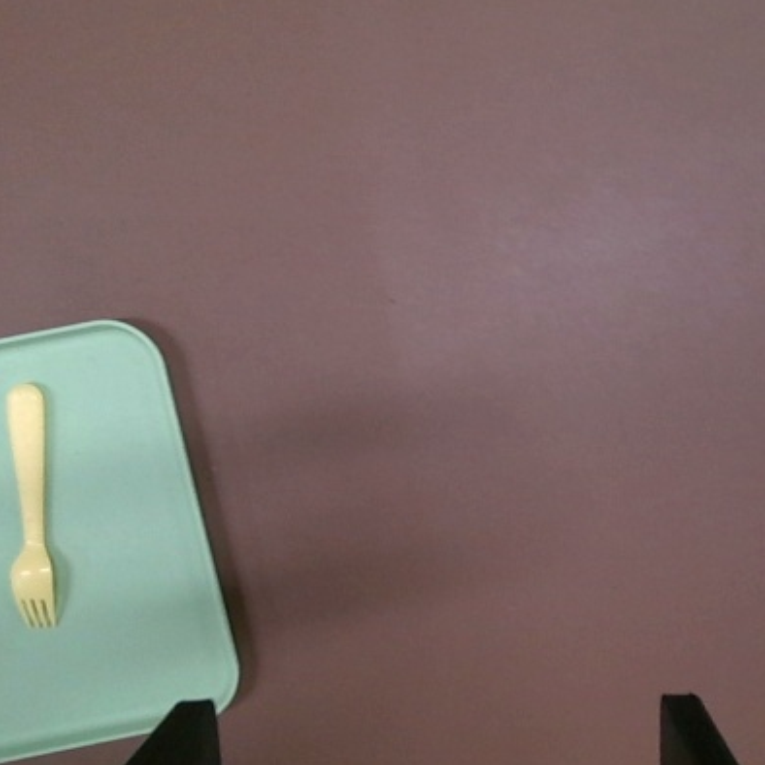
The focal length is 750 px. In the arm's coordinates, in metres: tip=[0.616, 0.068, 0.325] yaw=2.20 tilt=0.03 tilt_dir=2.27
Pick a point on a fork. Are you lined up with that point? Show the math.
Fork: at (32, 505)
Where the gripper would land: (454, 469)
Offset right in the image ≈ -0.267 m
Offset up in the image ≈ -0.017 m
Image right, in the arm's axes = (cos(yaw), sin(yaw)) = (cos(2.20), sin(2.20)) = (-0.589, 0.808)
Image up, in the arm's axes = (-sin(yaw), cos(yaw)) = (-0.808, -0.589)
Move = offset right × image right + offset up × image up = -0.267 × (-0.589, 0.808) + (-0.017) × (-0.808, -0.589) = (0.171, -0.206) m
New position = tip + move = (0.616, 0.068) + (0.171, -0.206) = (0.787, -0.138) m
Distance to move = √(0.171² + (-0.206)²) = 0.268 m
Lined up (within 0.02 m)? 0.268 ≥ 0.02, so no
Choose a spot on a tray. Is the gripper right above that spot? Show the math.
Tray: at (134, 604)
Where the gripper would land: (454, 469)
Offset right in the image ≈ -0.209 m
Offset up in the image ≈ -0.085 m
Image right, in the arm's axes = (cos(yaw), sin(yaw)) = (cos(2.20), sin(2.20)) = (-0.589, 0.808)
Image up, in the arm's axes = (-sin(yaw), cos(yaw)) = (-0.808, -0.589)
Move = offset right × image right + offset up × image up = -0.209 × (-0.589, 0.808) + (-0.085) × (-0.808, -0.589) = (0.192, -0.119) m
New position = tip + move = (0.616, 0.068) + (0.192, -0.119) = (0.808, -0.051) m
Distance to move = √(0.192² + (-0.119)²) = 0.226 m
Lined up (within 0.02 m)? 0.226 ≥ 0.02, so no
